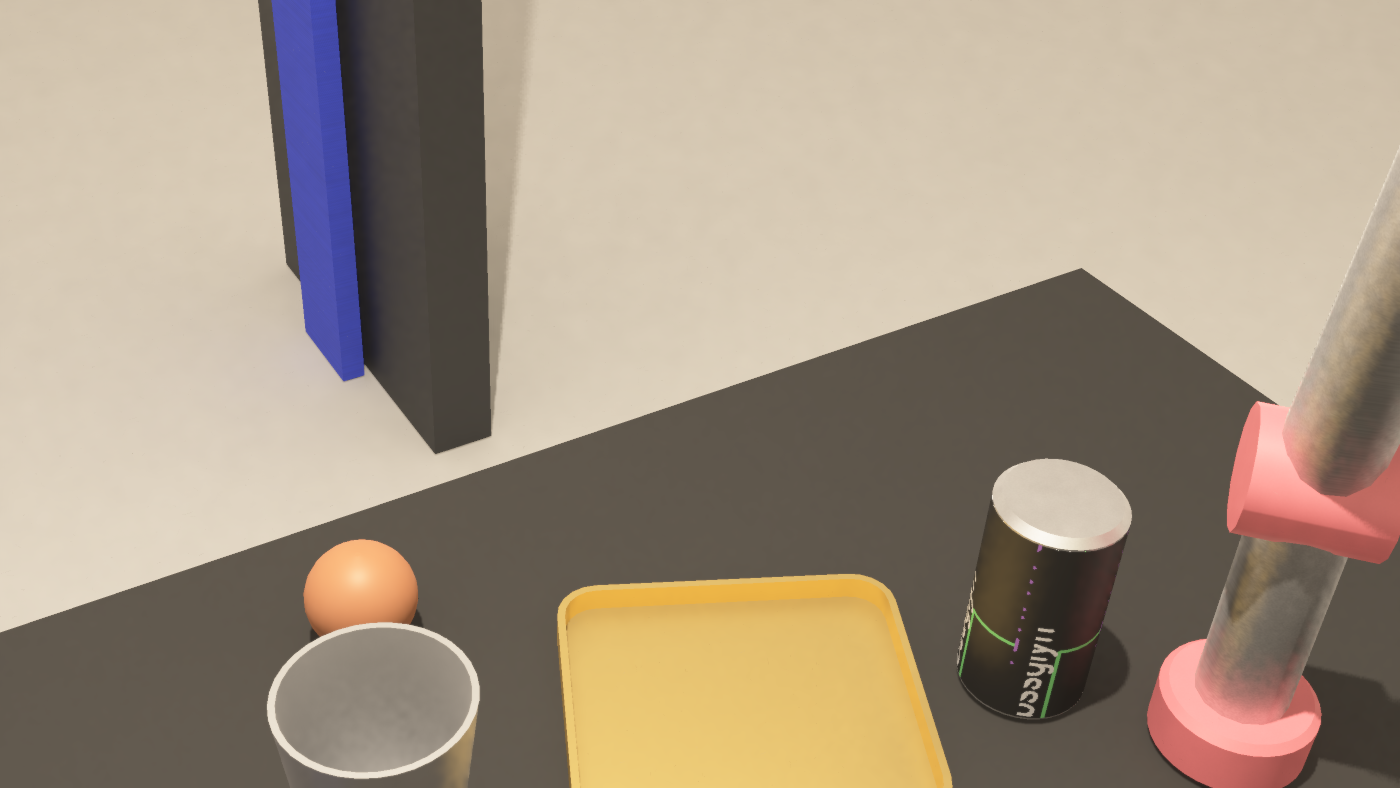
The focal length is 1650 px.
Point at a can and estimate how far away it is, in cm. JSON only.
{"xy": [1041, 587], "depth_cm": 77.7}
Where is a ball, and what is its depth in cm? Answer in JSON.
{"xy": [359, 587], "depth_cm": 81.0}
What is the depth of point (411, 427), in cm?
241.3
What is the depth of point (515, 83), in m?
3.318
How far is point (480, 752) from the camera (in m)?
0.796
